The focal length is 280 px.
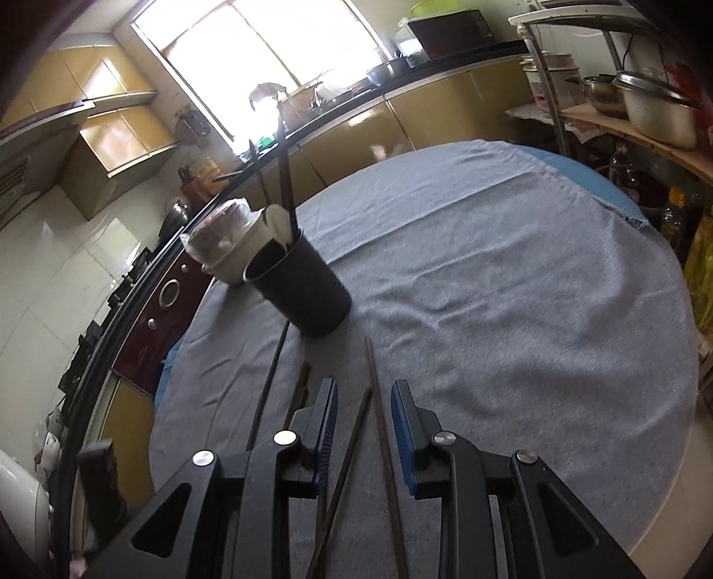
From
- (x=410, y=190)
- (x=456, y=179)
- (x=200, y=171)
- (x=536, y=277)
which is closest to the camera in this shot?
(x=536, y=277)

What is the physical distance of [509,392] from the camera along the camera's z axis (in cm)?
16.4

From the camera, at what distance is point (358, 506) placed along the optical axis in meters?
0.17

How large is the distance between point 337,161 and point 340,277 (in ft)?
3.03

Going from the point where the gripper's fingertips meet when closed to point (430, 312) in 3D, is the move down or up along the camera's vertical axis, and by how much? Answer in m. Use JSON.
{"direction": "up", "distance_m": 0.038}

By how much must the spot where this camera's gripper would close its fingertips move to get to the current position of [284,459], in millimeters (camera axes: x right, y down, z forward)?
(-24, 6, -59)

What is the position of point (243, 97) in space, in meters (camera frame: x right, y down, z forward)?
(-0.740, -1.361, 1.194)

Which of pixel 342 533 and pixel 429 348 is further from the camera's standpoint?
pixel 429 348

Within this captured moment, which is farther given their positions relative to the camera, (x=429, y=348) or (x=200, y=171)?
(x=200, y=171)

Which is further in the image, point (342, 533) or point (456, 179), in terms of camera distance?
point (456, 179)

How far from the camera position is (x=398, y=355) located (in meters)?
0.24

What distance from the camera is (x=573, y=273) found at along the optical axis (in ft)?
0.60

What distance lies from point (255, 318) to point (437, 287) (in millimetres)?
293

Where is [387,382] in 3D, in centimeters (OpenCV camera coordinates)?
(2.2, 5.7, 22.5)

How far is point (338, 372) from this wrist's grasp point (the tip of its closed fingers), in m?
0.13

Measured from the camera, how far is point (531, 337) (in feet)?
0.58

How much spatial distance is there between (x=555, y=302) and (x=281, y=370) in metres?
0.29

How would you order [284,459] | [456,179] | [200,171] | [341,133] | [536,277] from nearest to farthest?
[284,459] < [536,277] < [456,179] < [341,133] < [200,171]

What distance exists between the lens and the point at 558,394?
14.2cm

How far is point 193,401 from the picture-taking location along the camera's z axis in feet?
1.21

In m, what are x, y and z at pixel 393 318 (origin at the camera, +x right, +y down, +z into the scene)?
(0.031, 0.004, 0.266)

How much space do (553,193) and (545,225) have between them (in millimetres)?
70

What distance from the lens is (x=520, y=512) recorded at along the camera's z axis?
0.05 m

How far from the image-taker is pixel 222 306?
0.54 m

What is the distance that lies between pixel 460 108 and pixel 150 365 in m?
1.44

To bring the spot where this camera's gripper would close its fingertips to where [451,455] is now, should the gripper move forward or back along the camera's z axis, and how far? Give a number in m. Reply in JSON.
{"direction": "back", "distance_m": 0.061}

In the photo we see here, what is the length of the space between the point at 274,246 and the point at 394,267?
14.0 centimetres
